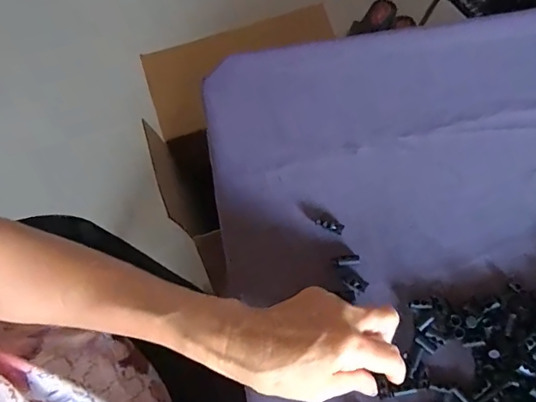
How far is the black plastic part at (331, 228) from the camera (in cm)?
37.6
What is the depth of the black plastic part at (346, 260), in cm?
36.6
